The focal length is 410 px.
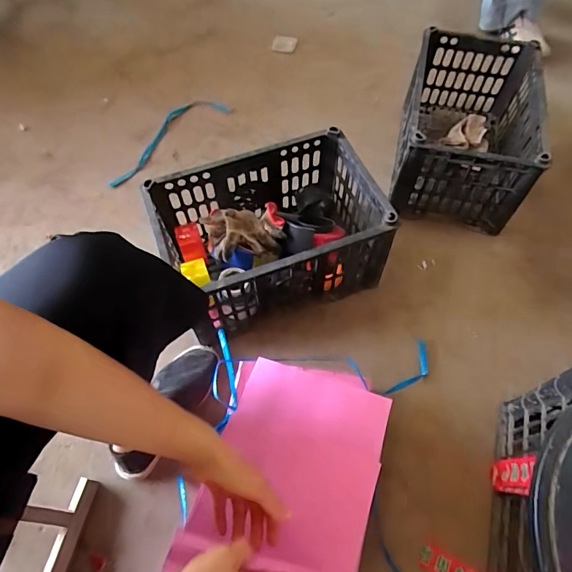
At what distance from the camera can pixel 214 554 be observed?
1.272 feet

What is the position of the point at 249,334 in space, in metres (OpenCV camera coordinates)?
(-0.073, 0.097, 0.818)

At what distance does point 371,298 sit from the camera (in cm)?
85.8

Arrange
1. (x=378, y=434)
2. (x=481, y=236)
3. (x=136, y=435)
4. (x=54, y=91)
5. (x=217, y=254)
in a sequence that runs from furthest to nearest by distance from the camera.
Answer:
1. (x=54, y=91)
2. (x=481, y=236)
3. (x=217, y=254)
4. (x=378, y=434)
5. (x=136, y=435)

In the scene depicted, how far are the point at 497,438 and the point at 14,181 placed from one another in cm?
127.8

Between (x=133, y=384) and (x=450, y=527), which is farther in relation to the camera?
(x=450, y=527)

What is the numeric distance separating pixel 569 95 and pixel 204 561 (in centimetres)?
146.0

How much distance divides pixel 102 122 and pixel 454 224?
3.352 ft

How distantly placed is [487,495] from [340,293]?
435 mm

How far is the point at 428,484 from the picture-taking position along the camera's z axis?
707 mm

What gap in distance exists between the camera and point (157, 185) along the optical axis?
0.75m

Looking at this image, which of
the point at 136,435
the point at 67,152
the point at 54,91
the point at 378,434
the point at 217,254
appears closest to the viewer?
the point at 136,435

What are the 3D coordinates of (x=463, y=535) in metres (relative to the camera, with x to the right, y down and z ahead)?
(0.284, 0.399, 0.657)

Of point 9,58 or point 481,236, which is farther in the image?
point 9,58

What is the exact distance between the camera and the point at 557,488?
1.412ft

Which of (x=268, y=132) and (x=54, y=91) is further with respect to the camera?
(x=54, y=91)

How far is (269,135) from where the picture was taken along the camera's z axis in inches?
46.54

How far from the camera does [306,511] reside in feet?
1.82

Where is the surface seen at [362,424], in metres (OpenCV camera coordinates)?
(0.116, 0.208, 0.618)

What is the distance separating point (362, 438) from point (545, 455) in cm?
23.6

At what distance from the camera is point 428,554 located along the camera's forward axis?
645 mm

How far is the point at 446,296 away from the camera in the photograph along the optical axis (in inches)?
34.21

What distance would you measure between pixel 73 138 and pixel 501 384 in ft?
4.09
